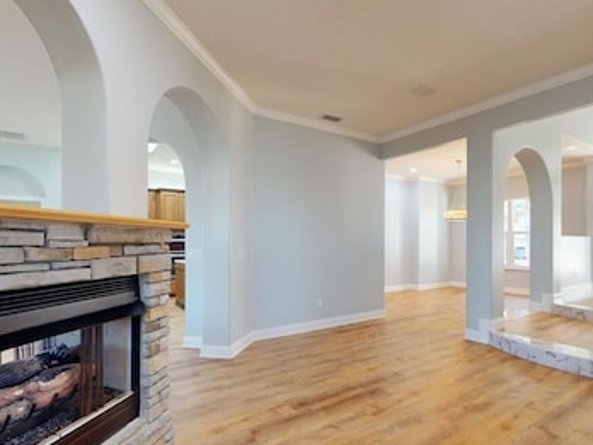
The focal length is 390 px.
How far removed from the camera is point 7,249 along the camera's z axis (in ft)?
4.67

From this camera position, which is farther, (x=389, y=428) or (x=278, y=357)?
(x=278, y=357)

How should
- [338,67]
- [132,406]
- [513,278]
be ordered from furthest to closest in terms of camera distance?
[513,278]
[338,67]
[132,406]

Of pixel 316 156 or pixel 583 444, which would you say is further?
pixel 316 156

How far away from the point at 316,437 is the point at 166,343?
1082 millimetres

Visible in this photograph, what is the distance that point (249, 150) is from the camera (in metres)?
4.80

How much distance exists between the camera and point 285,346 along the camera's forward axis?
4.49m

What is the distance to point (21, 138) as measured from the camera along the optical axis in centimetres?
693

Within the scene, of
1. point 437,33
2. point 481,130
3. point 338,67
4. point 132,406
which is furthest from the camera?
point 481,130

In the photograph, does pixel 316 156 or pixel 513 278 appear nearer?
pixel 316 156

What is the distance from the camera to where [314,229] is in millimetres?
5382

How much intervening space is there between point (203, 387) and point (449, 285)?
316 inches

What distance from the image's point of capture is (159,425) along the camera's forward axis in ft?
7.17

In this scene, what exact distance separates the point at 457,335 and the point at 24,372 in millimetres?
4535

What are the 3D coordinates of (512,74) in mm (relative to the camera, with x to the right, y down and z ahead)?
(2160, -1461, 3827)

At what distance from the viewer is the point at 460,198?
9.69 m

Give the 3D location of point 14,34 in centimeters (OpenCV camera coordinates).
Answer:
(-226, -150, 343)

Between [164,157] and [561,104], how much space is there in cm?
631

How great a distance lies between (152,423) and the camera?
7.02 ft

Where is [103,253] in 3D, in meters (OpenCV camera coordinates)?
(-0.89, 0.15, 1.89)

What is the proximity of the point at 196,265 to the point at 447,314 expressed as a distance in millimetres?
4041

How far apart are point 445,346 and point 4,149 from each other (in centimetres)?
774

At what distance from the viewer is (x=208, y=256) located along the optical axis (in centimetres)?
421
